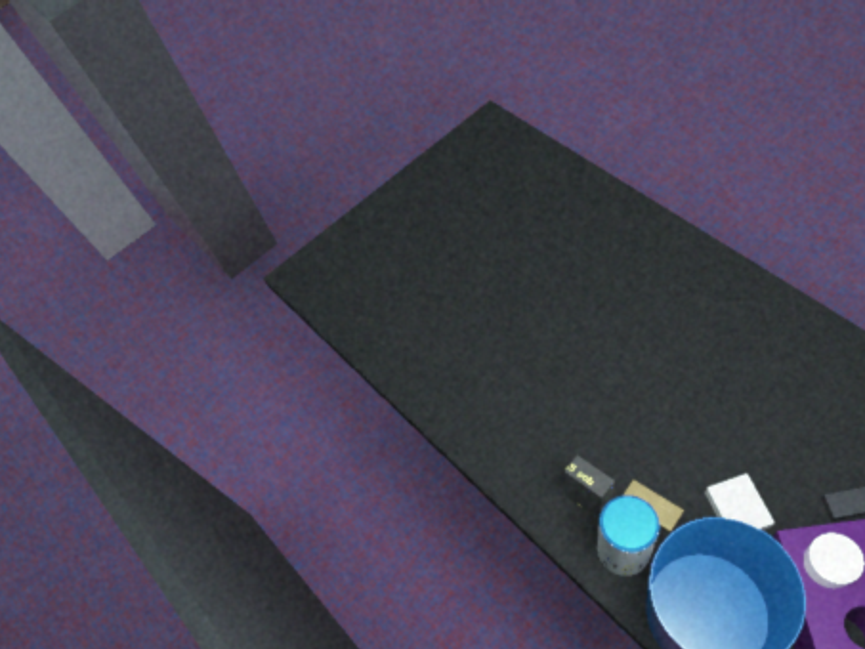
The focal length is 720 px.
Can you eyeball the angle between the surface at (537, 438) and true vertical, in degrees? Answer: 90 degrees
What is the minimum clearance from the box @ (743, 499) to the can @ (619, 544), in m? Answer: 0.09 m
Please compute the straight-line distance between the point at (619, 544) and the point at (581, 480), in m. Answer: 0.10 m
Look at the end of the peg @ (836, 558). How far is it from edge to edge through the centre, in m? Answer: 0.05 m
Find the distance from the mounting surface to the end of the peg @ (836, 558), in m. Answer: 0.03 m
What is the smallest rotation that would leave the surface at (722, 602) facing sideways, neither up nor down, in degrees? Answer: 90 degrees
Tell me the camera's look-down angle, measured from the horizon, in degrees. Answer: 56 degrees
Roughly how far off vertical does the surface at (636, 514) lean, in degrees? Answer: 89 degrees
